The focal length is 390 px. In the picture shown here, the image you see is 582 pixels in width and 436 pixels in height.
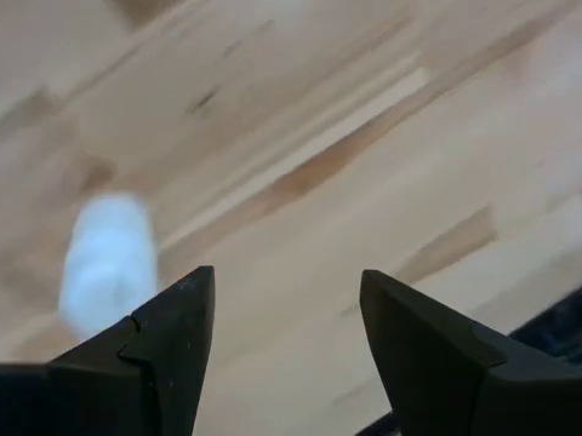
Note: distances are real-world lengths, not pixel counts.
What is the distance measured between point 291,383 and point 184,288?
0.692 feet

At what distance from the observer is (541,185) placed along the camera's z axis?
280 mm

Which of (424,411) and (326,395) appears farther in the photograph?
(326,395)

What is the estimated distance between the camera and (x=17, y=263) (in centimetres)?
16.8

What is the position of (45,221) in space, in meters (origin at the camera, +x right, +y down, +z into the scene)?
(-0.109, 0.001, 0.165)

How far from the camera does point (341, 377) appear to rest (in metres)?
0.289

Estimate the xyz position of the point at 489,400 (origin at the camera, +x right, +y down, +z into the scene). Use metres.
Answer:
(0.030, 0.028, 0.061)

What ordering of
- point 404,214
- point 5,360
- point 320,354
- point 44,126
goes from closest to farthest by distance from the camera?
point 44,126, point 5,360, point 404,214, point 320,354

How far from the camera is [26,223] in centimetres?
16.3

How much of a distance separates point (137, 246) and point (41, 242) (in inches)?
2.44

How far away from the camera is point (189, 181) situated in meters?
0.183

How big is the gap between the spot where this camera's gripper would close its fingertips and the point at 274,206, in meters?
0.101

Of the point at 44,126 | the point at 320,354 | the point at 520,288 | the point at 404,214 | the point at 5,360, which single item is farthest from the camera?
the point at 520,288

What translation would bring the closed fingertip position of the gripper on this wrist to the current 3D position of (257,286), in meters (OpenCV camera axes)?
(-0.020, 0.019, 0.115)

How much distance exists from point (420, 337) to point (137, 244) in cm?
10.6

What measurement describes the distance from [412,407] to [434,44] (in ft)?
0.588

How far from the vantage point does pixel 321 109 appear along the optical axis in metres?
0.194

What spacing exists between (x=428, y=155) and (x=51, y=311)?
21.8 centimetres

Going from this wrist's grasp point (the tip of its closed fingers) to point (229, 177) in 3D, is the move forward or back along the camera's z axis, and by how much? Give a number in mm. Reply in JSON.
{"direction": "forward", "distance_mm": 81}

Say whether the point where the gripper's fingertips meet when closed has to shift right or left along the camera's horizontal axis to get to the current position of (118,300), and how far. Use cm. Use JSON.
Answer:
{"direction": "left", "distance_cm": 6.0}

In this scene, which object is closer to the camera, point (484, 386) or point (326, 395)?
point (484, 386)

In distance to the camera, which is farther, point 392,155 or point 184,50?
point 392,155

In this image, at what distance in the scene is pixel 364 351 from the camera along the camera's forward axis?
0.939 ft

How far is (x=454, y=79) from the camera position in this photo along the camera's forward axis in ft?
0.707

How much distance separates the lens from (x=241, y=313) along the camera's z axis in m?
0.229

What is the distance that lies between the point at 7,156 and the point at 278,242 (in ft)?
0.437

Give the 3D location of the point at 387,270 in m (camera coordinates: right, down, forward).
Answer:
(0.062, 0.034, 0.259)
